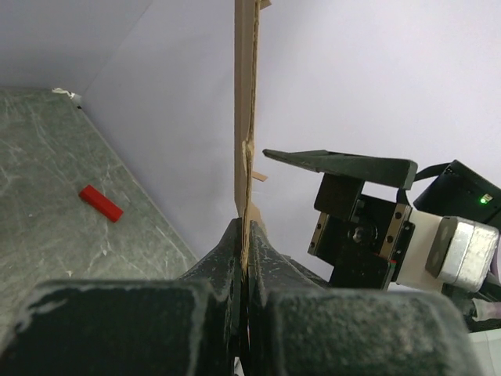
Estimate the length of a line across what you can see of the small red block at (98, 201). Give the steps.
True span ≈ 8.6 cm
Edges: (83, 189), (119, 217)
Span in pixels = √((119 - 83)² + (217 - 189)²) = 46 px
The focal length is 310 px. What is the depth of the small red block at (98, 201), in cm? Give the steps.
Depth = focal length × true span / span in pixels = 310 × 8.6 / 46 = 58.0 cm
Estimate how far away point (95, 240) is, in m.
0.558
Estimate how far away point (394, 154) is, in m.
0.609
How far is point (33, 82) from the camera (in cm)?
65.3
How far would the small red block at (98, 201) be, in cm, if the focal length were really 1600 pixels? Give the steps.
Depth = focal length × true span / span in pixels = 1600 × 8.6 / 46 = 299.1 cm
